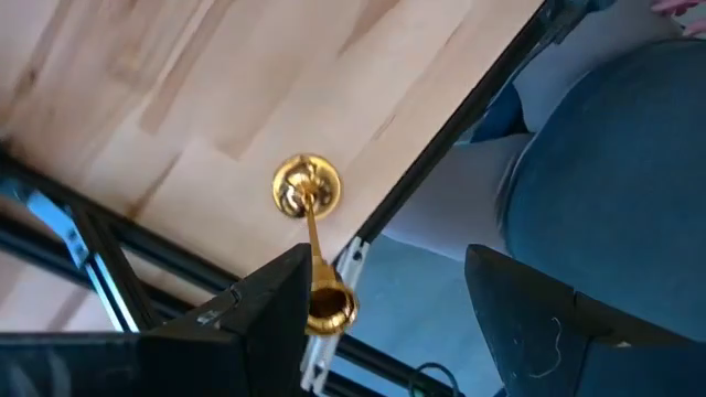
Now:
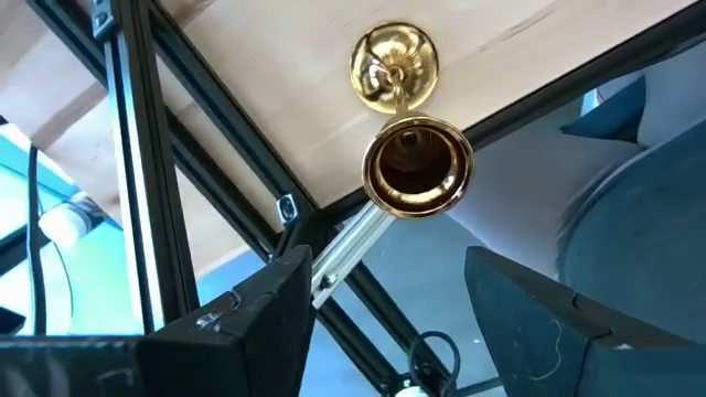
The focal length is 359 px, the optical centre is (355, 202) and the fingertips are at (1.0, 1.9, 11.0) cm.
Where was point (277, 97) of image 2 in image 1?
[228, 241]
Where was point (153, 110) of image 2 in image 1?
[134, 289]
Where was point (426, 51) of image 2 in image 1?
[324, 171]
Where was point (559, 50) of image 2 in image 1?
[419, 128]
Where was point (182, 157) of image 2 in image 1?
[164, 313]
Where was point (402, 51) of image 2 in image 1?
[307, 180]
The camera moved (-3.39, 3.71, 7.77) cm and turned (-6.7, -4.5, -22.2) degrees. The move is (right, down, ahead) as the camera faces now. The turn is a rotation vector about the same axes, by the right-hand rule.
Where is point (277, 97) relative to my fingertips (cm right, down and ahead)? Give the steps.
Same point in image 1: (228, 241)
Lens distortion: small
With the camera's turn undone = (228, 241) rotated by (6.7, 4.5, 22.2) degrees = (261, 155)
Parallax in y = 155 - 97 = 58 px
Pixels from centre = 155 - 202 = -47 px
Depth = (focal length * move down - pixels from centre * move ahead) / parallax = (359 * 3.71 - (-47) * 7.77) / 58 = (1331.89 - (-365.19)) / 58 = 1697.08 / 58 = 29.3 cm
Right of the camera = (x - centre x) * depth / focal length = (277 - 355) * 29.3 / 359 = -6.4 cm
Down from the camera = (y - centre y) * depth / focal length = (97 - 202) * 29.3 / 359 = -8.6 cm
Offset = (right, down, depth) - fingertips = (-6.4, -8.6, 29.3) - (1.0, 1.9, 11.0) = (-7.4, -10.5, 18.3) cm
If I closed now, would that point be between the fingertips? no
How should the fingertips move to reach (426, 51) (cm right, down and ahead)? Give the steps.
Same point in image 1: (324, 171)
Lens distortion: small
With the camera's turn undone = (324, 171) rotated by (6.7, 4.5, 22.2) degrees = (374, 125)
Parallax in y = 125 - 51 = 74 px
Pixels from centre = 125 - 202 = -77 px
Depth = (focal length * move down - pixels from centre * move ahead) / parallax = (359 * 3.71 - (-77) * 7.77) / 74 = (1331.89 - (-598.29)) / 74 = 1930.18 / 74 = 26.1 cm
Right of the camera = (x - centre x) * depth / focal length = (426 - 355) * 26.1 / 359 = 5.2 cm
Down from the camera = (y - centre y) * depth / focal length = (51 - 202) * 26.1 / 359 = -11.0 cm
Offset = (right, down, depth) - fingertips = (5.2, -11.0, 26.1) - (1.0, 1.9, 11.0) = (4.2, -12.9, 15.1) cm
If I closed now, would that point be between the fingertips? no
